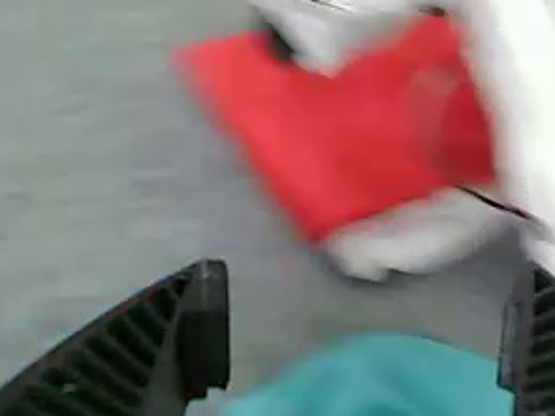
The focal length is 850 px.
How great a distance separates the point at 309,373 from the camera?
0.41 m

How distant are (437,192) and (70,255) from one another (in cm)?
18.9

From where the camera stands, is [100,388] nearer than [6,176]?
Yes

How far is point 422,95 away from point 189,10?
154 millimetres

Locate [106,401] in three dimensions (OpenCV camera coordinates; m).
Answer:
(-0.019, 0.021, 0.096)

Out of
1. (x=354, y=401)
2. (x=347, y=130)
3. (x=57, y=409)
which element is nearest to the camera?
(x=57, y=409)

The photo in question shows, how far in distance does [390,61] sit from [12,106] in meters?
0.21

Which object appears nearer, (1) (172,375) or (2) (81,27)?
(1) (172,375)

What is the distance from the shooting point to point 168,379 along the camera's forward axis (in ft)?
0.36

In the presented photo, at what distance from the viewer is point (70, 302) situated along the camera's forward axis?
40.5 cm

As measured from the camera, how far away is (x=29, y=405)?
0.10 m

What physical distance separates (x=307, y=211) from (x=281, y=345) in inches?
2.56

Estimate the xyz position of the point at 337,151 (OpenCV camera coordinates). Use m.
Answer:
(0.032, -0.030, 0.451)

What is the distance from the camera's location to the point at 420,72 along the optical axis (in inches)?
19.48

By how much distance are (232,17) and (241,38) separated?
0.151ft

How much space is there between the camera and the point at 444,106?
1.586 ft

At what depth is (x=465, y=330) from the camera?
1.445ft

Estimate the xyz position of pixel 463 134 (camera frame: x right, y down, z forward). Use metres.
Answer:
(0.103, -0.041, 0.474)

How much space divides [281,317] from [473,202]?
0.13m

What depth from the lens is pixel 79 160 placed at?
44.7 centimetres

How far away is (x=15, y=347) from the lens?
389 millimetres

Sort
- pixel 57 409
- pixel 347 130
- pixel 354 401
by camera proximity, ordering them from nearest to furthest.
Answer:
pixel 57 409 < pixel 354 401 < pixel 347 130

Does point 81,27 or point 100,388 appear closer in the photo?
point 100,388
